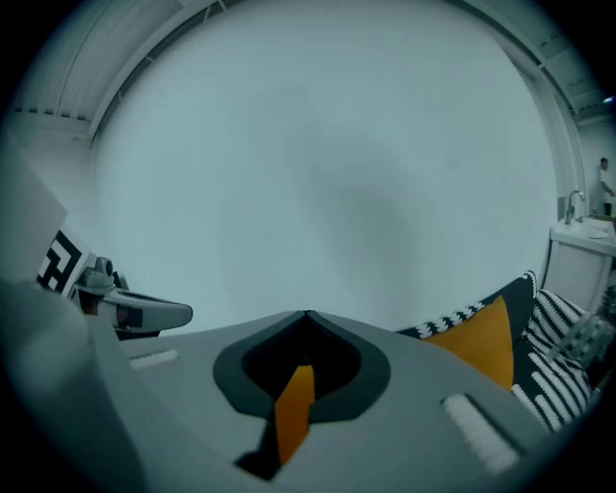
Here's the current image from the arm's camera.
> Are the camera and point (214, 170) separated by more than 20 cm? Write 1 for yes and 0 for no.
1
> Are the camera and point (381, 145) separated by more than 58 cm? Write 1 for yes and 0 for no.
0
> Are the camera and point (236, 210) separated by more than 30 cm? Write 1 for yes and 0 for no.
1
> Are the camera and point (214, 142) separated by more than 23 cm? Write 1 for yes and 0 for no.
1
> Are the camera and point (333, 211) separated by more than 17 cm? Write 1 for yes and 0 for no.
1
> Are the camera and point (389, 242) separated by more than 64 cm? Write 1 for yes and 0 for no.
0
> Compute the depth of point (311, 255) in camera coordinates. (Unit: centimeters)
Approximately 40.3 cm
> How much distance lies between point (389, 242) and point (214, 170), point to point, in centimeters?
Approximately 58.1 cm
